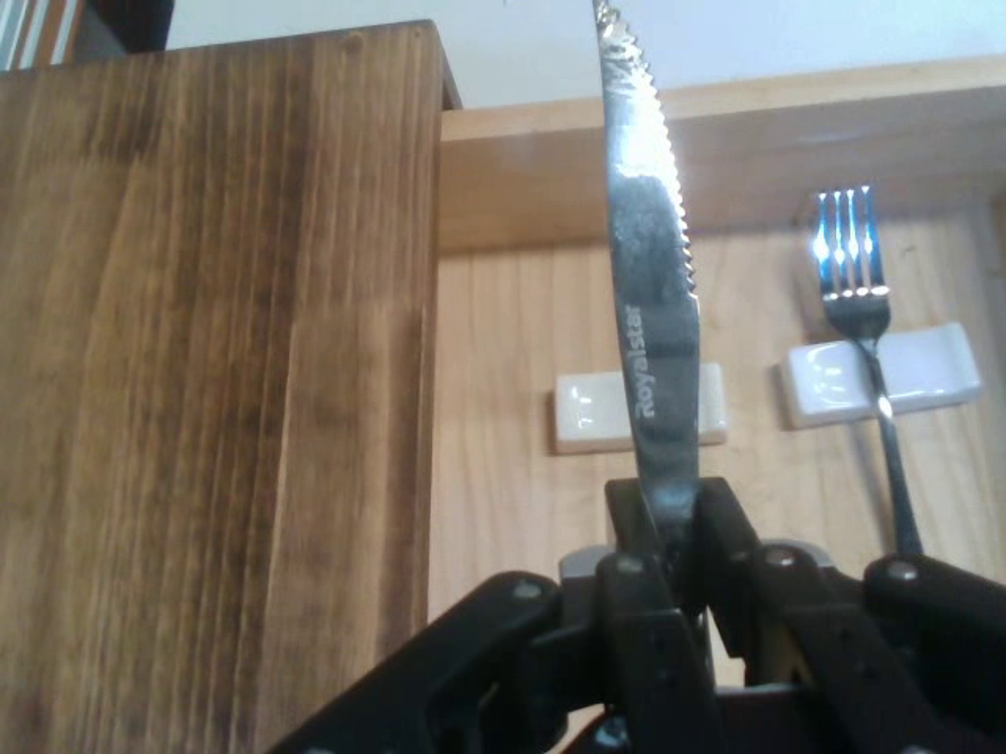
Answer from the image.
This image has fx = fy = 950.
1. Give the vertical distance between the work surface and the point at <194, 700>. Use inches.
approx. 0.0 inches
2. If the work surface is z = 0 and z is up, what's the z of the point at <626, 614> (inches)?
approx. 6.7 inches
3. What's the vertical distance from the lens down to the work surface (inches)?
approx. 11.6 inches
